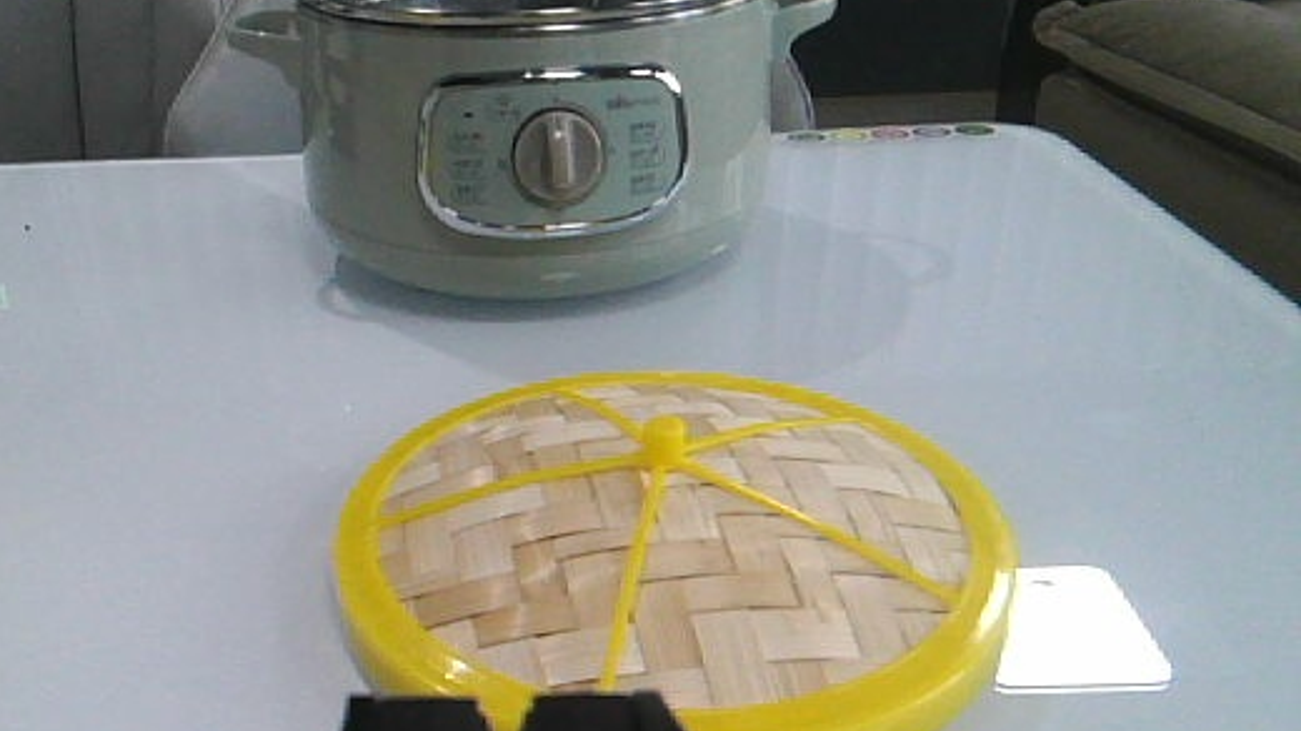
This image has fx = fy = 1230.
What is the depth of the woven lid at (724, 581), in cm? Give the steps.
Physical size ~ 21.0 cm
Opposite edges: (350, 506), (1002, 637)
Apparent size = sqrt((1002 - 350)**2 + (637 - 506)**2) = 665 px
Depth = focal length * physical size / apparent size = 1230 * 21.0 / 665 = 38.8 cm
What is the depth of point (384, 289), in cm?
64.3
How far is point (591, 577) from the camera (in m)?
0.366
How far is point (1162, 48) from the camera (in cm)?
143.1
